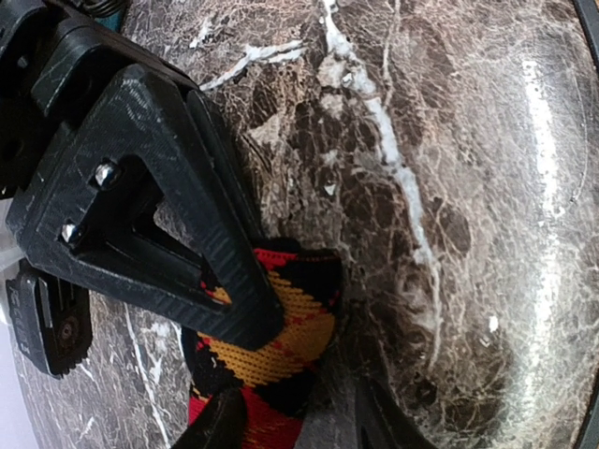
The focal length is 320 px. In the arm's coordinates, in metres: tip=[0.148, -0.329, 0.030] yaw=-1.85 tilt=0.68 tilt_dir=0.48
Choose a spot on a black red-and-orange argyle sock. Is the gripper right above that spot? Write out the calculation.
Black red-and-orange argyle sock: pixel (275, 376)
Where the gripper would land: (298, 393)
Gap right in the image ≈ -0.003 m
Gap up in the image ≈ 0.008 m
Image right, in the arm's axes = (cos(yaw), sin(yaw)) = (cos(-1.85), sin(-1.85)) = (-0.276, -0.961)
Image up, in the arm's axes = (-sin(yaw), cos(yaw)) = (0.961, -0.276)
Move = gap right × image right + gap up × image up = -0.003 × (-0.276, -0.961) + 0.008 × (0.961, -0.276) = (0.009, 0.001) m
Goal = tip + move = (0.148, -0.329) + (0.009, 0.001) = (0.157, -0.328) m
Distance to move = √(0.009² + 0.001²) = 0.009 m
Lined up (within 0.02 m)? 0.009 < 0.02, so yes
